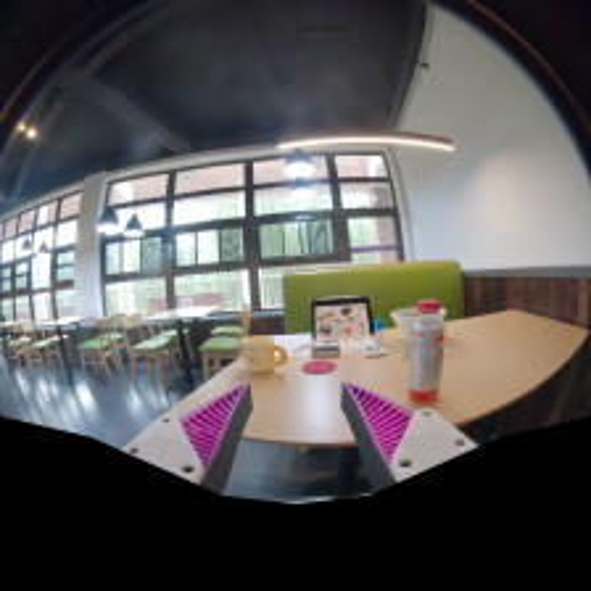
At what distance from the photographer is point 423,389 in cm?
31.6

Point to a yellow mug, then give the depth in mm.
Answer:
(262, 352), 571 mm

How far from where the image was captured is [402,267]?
1.426 meters

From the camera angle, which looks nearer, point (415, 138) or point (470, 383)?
point (470, 383)

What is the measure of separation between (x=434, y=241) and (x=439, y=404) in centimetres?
261.7

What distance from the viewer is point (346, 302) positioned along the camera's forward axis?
0.939 metres

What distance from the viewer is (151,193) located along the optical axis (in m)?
3.081

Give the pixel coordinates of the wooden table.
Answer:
(489, 357)

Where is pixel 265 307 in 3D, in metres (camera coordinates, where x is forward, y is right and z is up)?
(3.495, -0.485, -0.200)

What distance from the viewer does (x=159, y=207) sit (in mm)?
3162

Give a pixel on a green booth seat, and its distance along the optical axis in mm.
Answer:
(370, 286), 1452 mm

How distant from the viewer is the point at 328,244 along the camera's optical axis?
3.424 m

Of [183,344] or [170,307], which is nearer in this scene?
[183,344]

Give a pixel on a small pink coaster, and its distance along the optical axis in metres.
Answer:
(323,368), 0.564 metres

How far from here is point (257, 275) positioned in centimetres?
343.7

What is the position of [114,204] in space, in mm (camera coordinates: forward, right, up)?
(2899, -3295, 1623)

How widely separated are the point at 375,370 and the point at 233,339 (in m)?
2.051

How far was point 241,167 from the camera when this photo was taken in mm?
3321

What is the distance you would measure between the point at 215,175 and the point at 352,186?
7.392 feet

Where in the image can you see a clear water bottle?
(426, 354)

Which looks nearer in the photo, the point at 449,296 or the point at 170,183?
the point at 449,296

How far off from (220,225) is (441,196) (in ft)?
10.104
